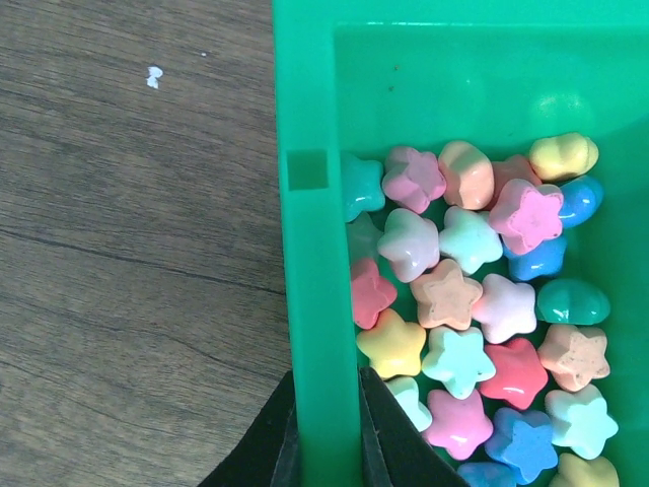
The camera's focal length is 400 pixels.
Q: which direction does the green tray at (377, 75) need to be dragged to reach the small white scrap at (156, 73), right or left?
A: left
Q: camera-relative depth of the small white scrap at (156, 73) versus the green tray at (377, 75): closer or farther?
A: farther
